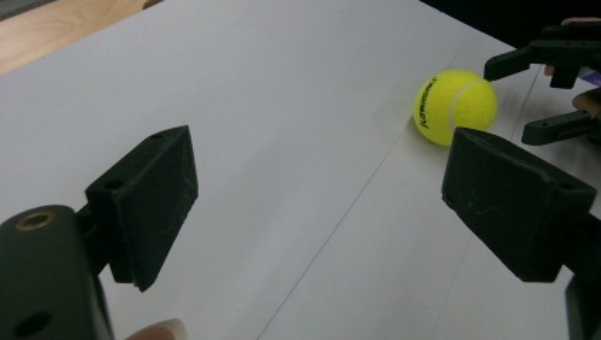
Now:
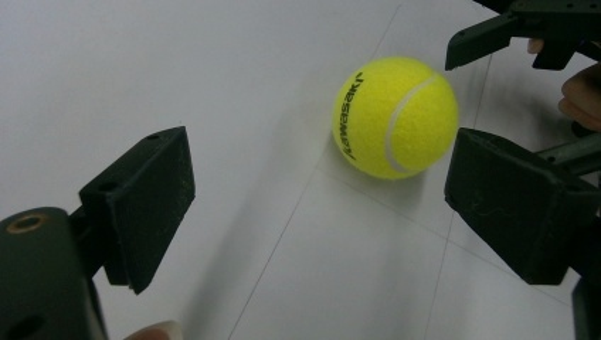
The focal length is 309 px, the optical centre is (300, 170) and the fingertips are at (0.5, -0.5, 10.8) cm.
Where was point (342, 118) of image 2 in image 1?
[422, 101]
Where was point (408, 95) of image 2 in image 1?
[465, 86]
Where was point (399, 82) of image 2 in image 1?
[459, 79]
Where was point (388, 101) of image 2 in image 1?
[452, 89]
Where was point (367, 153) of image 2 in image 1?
[437, 122]
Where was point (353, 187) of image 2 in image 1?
[424, 152]
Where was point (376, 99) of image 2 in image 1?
[444, 88]
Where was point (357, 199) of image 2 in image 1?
[426, 159]
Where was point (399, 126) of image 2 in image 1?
[458, 103]
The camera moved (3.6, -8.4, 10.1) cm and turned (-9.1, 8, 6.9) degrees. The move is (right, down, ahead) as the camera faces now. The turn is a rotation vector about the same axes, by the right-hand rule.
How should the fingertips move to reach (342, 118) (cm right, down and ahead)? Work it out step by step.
In image 1: (422, 101)
Lens distortion: small
Without the rotation = (422, 101) rotated by (9.1, -8, -6.9) degrees = (367, 39)
Parallax in y = 39 - 118 = -79 px
Pixels from centre = 39 - 170 = -131 px
Depth = (focal length * move down - pixels from centre * move ahead) / parallax = (309 * (-8.4) - (-131) * 10.1) / (-79) = (-2595.6 - (-1323.1)) / (-79) = -1272.5 / (-79) = 16.1 cm
Right of the camera = (x - centre x) * depth / focal length = (342 - 300) * 16.1 / 309 = 2.2 cm
Down from the camera = (y - centre y) * depth / focal length = (118 - 170) * 16.1 / 309 = -2.7 cm
From the fingertips = (right, down, depth) - fingertips = (2.2, -2.7, 16.1) - (0.5, -0.5, 10.8) = (1.7, -2.2, 5.3) cm
Would closing now pinch that exact spot? no
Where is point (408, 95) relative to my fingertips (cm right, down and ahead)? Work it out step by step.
In image 1: (465, 86)
Lens distortion: small
Without the rotation = (465, 86) rotated by (9.1, -8, -6.9) degrees = (407, 20)
Parallax in y = 20 - 95 = -75 px
Pixels from centre = 20 - 170 = -150 px
Depth = (focal length * move down - pixels from centre * move ahead) / parallax = (309 * (-8.4) - (-150) * 10.1) / (-75) = (-2595.6 - (-1515)) / (-75) = -1080.6 / (-75) = 14.4 cm
Right of the camera = (x - centre x) * depth / focal length = (408 - 300) * 14.4 / 309 = 5.0 cm
Down from the camera = (y - centre y) * depth / focal length = (95 - 170) * 14.4 / 309 = -3.5 cm
From the fingertips = (right, down, depth) - fingertips = (5.0, -3.5, 14.4) - (0.5, -0.5, 10.8) = (4.5, -3.0, 3.6) cm
Would closing now pinch that exact spot? no
